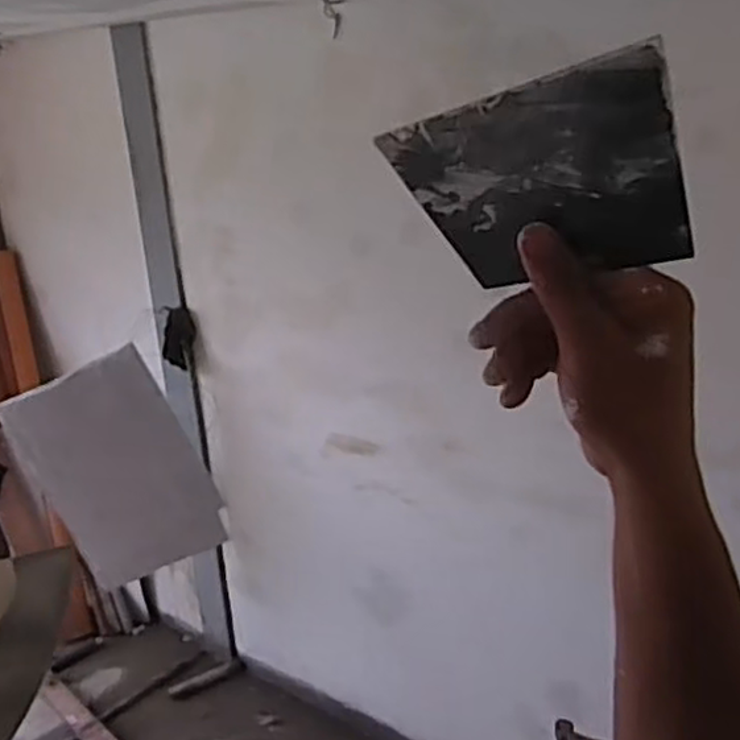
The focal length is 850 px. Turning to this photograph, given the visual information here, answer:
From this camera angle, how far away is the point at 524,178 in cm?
39.6

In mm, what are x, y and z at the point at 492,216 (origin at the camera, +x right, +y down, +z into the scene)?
(61, -76, 419)

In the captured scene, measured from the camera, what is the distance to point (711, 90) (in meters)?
1.929

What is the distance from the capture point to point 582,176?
376 mm

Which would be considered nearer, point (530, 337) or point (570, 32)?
point (530, 337)

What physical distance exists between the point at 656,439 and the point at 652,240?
92 mm

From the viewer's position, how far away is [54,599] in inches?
16.14

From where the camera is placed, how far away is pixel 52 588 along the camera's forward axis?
0.411 metres

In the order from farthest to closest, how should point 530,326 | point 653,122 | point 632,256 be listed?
point 530,326 > point 632,256 > point 653,122

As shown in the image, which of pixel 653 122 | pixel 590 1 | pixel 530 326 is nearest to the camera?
pixel 653 122

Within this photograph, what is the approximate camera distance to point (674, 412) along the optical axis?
404 millimetres

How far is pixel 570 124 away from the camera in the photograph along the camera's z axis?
36.5cm

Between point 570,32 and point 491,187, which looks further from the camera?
point 570,32

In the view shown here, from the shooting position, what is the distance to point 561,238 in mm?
396

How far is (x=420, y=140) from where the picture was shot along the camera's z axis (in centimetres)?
40.9

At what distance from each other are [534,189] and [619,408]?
4.29 inches

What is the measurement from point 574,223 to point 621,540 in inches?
6.37

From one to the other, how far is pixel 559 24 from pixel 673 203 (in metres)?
1.920

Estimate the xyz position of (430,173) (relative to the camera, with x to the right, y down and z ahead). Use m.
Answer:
(0.031, -0.099, 0.428)

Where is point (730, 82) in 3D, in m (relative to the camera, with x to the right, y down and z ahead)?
(0.805, -0.643, 1.895)

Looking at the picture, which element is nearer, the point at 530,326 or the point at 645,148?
the point at 645,148

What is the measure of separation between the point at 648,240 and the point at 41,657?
1.105ft

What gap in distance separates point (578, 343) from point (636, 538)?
4.06 inches
